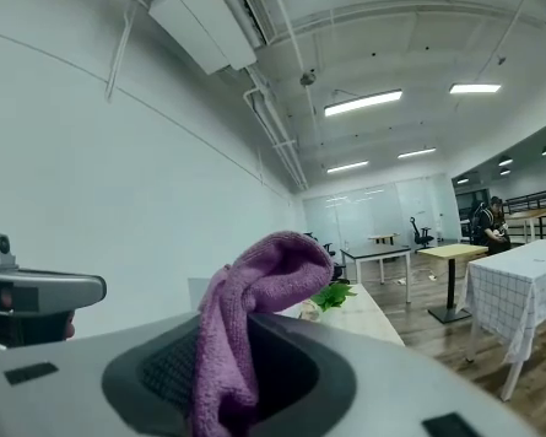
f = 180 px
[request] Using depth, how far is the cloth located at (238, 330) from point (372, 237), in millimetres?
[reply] around 5889 millimetres
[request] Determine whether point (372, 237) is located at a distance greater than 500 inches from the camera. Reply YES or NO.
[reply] NO
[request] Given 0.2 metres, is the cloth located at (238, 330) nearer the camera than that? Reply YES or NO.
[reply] YES
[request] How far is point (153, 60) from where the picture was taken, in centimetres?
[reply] around 105.8 centimetres
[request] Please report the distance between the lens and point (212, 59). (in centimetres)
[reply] around 138.7 centimetres
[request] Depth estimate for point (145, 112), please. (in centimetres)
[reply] around 94.8 centimetres
